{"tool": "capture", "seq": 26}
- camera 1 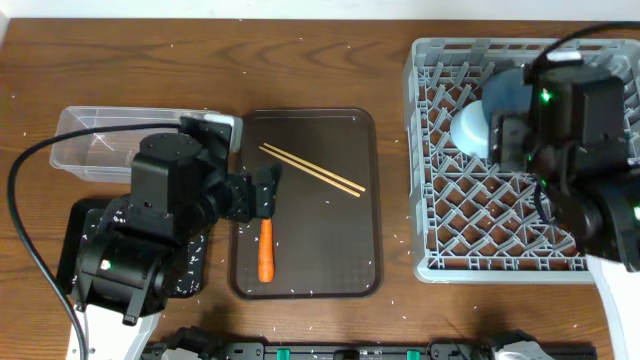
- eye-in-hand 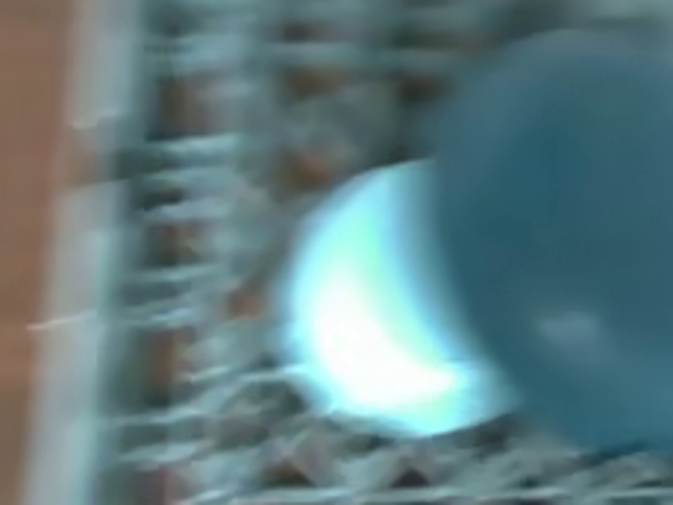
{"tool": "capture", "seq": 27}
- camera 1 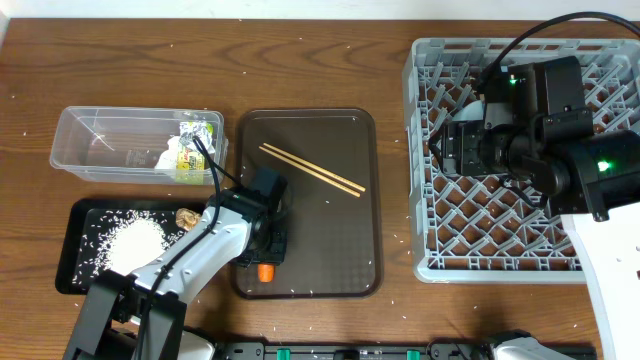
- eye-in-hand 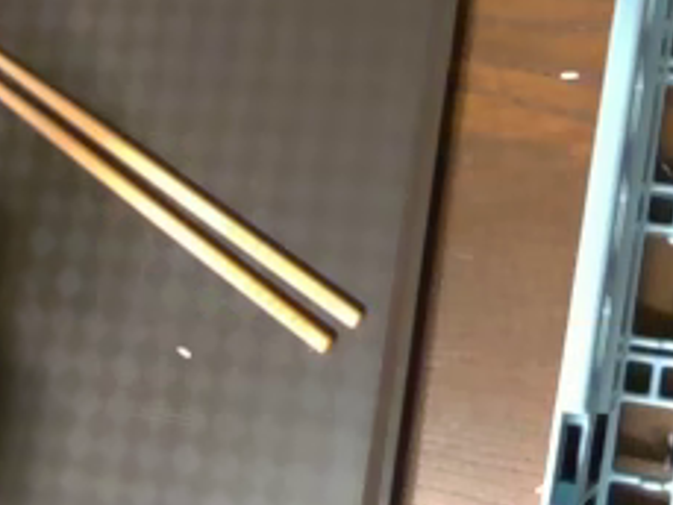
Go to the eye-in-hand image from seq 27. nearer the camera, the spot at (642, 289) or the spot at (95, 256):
the spot at (642, 289)
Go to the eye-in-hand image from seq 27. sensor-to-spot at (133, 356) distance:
44.1 cm
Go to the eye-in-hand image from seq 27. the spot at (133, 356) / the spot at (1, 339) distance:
6.9 cm
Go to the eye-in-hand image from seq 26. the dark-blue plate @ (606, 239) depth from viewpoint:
36.5 cm
